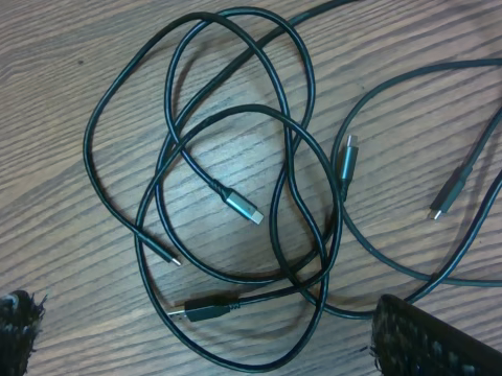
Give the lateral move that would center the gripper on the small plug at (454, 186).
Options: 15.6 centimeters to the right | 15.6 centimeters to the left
15.6 centimeters to the right
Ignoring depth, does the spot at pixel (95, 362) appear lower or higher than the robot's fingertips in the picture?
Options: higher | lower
lower
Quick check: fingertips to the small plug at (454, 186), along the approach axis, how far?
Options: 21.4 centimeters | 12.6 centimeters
12.6 centimeters
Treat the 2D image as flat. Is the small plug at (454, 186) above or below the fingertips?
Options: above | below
above
